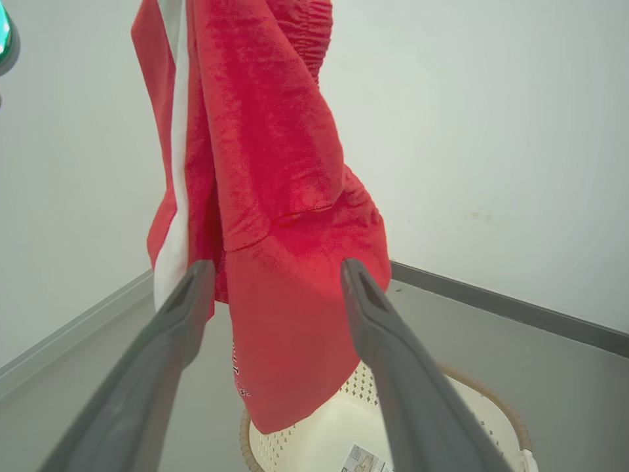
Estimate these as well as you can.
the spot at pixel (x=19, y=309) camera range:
54 centimetres
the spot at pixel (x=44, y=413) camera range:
49 centimetres
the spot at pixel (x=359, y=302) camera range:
9 centimetres
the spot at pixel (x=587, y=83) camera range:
44 centimetres
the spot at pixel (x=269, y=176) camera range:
14 centimetres
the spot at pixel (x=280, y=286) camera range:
15 centimetres
